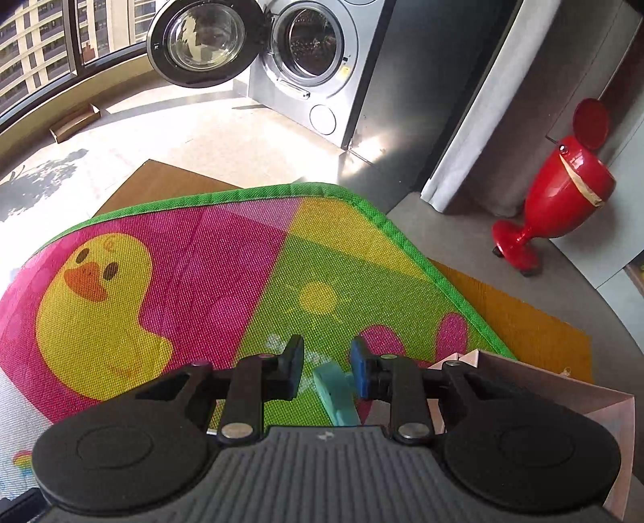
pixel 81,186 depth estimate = 865 mm
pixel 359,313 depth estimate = 196 mm
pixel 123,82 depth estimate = 1207 mm
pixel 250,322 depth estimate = 180 mm
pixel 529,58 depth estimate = 521 mm
